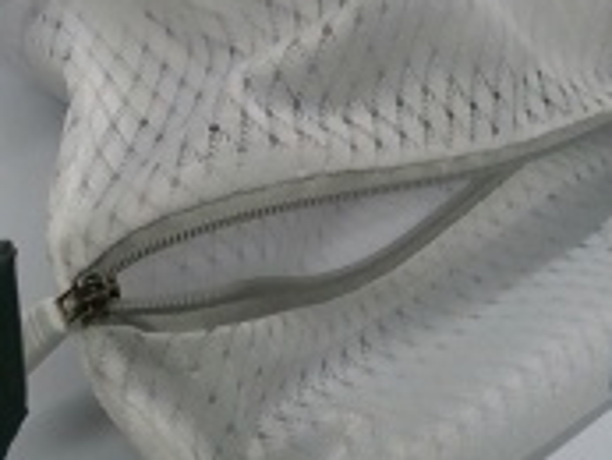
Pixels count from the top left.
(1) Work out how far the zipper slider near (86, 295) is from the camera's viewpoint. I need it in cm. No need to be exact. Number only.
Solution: 13
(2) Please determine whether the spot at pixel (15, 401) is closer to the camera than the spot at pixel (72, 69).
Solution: yes
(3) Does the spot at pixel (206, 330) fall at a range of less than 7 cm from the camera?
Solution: no
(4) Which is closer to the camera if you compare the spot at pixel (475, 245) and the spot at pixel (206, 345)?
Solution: spot at pixel (206, 345)
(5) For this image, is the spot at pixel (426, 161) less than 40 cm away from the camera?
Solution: yes
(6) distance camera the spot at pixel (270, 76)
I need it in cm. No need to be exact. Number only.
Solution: 15
